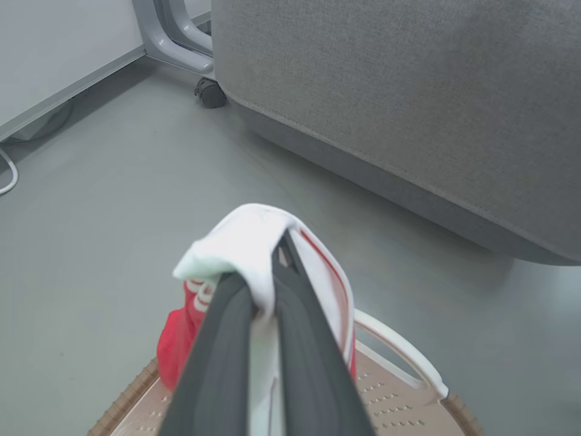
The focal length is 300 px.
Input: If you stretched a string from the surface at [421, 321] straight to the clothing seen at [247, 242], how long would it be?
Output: 37.5 cm.
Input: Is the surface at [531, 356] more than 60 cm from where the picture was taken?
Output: Nope.
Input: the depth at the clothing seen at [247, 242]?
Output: 8.2 cm.
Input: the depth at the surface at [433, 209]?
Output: 38.5 cm.
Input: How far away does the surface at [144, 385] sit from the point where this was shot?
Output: 19.4 cm.
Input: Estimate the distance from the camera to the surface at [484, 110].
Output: 26.2 cm.
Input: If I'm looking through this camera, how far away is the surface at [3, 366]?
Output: 30.8 cm.
